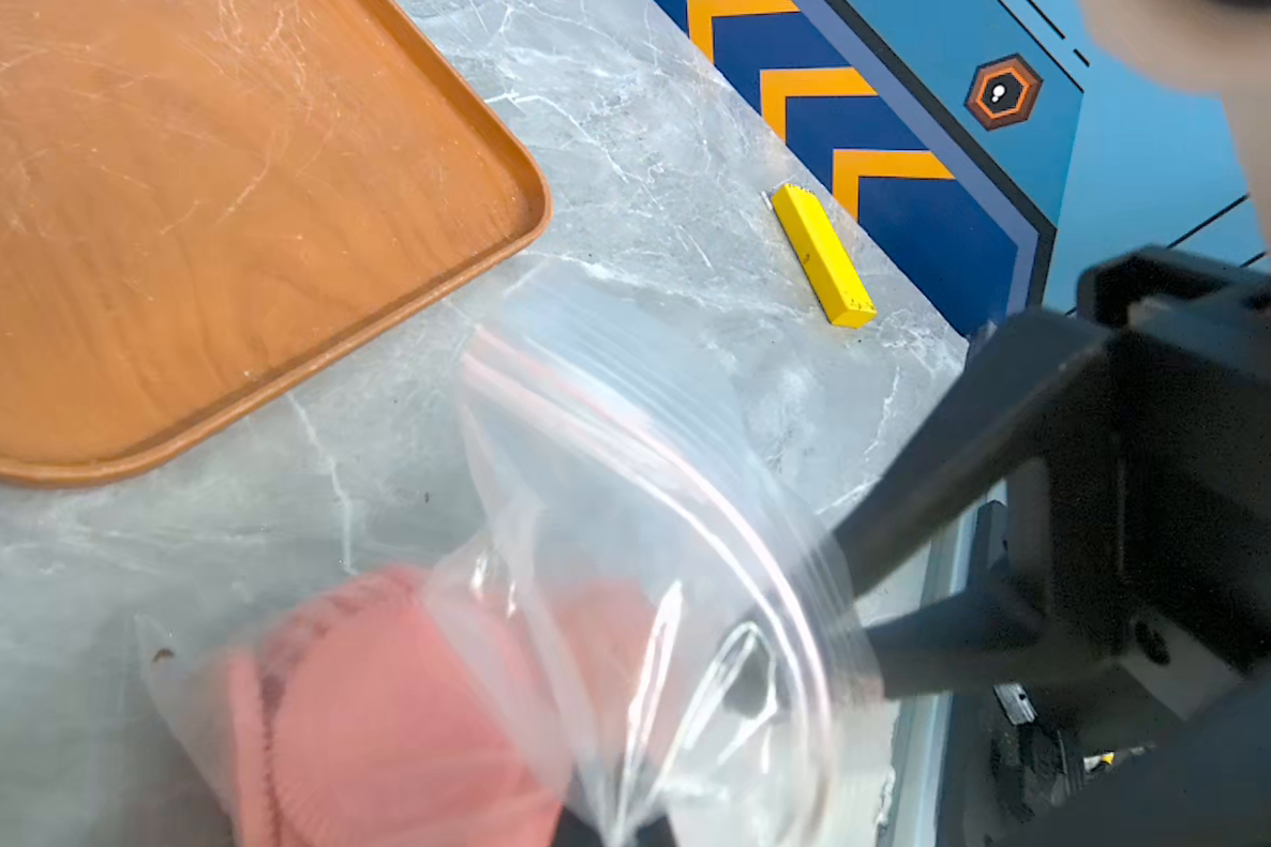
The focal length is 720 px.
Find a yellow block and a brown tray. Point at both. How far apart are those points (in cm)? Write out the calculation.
Yellow block: at (842, 296), depth ≈ 41.3 cm
Brown tray: at (49, 104), depth ≈ 20.9 cm
Gap across the image ≈ 29.5 cm
Depth gap = 41.3 − 20.9 = 20.4 cm
Distance = √(gap across the image² + depth gap²) = √(29.5² + 20.4²) = 35.9 cm
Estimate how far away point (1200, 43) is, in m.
0.078
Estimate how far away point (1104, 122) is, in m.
0.483
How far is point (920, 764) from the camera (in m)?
0.279
